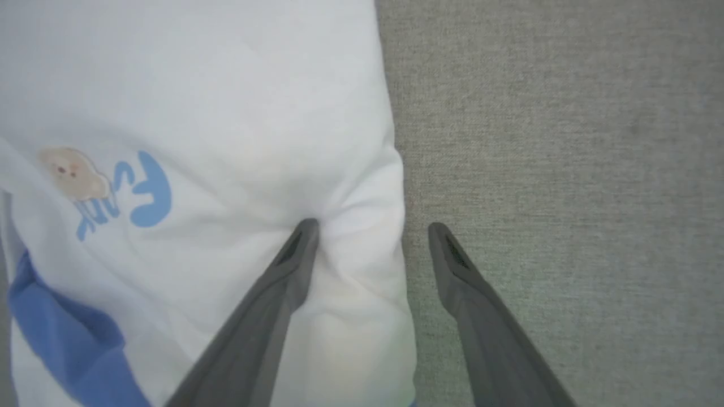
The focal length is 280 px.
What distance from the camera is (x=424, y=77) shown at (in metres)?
0.122

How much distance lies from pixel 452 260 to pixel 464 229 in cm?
3.6

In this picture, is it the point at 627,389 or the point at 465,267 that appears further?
the point at 627,389

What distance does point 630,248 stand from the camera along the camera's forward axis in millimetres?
109

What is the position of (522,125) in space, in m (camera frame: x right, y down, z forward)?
(0.068, -0.033, 0.115)

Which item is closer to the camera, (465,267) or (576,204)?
(465,267)

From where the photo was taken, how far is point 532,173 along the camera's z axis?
0.377 feet

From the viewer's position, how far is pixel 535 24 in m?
0.114

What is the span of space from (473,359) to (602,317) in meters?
0.084

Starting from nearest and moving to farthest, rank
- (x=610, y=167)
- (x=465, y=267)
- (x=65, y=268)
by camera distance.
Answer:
(x=465, y=267) → (x=610, y=167) → (x=65, y=268)

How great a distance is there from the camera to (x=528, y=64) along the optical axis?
0.376ft

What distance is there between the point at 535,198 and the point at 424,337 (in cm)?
7.8

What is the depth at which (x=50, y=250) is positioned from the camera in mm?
149

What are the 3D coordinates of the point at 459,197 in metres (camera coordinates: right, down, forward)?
(0.042, -0.003, 0.120)

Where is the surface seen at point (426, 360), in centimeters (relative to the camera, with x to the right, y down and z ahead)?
(3.0, 7.2, 12.7)

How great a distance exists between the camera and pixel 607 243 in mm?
111

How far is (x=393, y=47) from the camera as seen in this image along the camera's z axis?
12.4 cm

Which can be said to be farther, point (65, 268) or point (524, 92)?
point (65, 268)

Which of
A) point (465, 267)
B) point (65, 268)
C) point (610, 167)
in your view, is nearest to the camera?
point (465, 267)

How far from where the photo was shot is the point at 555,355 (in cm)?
11.5

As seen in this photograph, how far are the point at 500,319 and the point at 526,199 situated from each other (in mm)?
66

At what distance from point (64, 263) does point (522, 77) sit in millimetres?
251
